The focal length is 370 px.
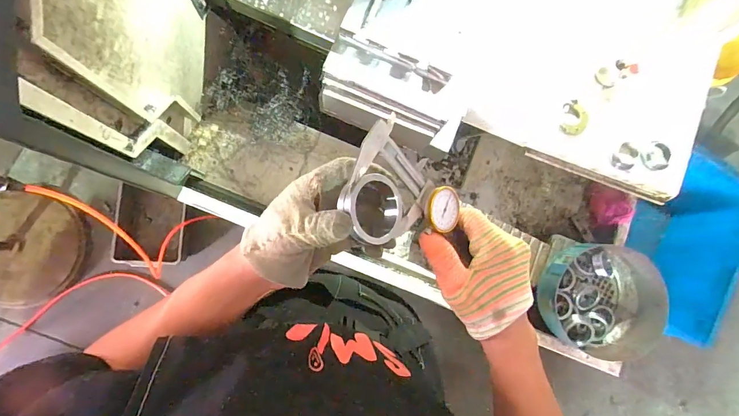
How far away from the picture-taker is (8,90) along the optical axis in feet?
0.964

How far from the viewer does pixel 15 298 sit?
1260 millimetres

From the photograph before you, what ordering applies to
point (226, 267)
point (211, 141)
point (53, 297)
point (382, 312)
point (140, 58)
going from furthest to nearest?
point (53, 297) > point (211, 141) > point (140, 58) > point (382, 312) > point (226, 267)

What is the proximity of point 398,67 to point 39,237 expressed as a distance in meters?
1.370

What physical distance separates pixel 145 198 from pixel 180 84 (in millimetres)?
838

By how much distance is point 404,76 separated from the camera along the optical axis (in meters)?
0.571

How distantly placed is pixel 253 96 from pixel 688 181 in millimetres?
1622

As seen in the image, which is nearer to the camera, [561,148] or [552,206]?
[561,148]

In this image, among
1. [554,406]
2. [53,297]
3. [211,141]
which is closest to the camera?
[554,406]

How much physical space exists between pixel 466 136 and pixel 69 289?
141.7 cm

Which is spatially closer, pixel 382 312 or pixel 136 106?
pixel 382 312

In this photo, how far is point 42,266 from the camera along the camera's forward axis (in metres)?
1.266

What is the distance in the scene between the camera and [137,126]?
609 millimetres

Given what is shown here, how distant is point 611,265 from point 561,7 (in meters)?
0.474

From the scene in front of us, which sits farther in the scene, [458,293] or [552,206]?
[552,206]

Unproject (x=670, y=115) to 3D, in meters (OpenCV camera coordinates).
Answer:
(0.520, -0.159, 0.643)

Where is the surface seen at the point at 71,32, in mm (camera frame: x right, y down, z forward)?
(-339, -199, 429)

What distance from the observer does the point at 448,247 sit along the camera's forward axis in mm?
313

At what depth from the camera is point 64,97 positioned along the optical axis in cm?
45.7

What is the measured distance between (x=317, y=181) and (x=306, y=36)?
45.8cm

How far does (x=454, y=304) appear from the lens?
31.4cm

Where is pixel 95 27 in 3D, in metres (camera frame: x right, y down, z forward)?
(-0.331, -0.218, 0.457)

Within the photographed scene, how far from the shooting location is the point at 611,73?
2.120 ft
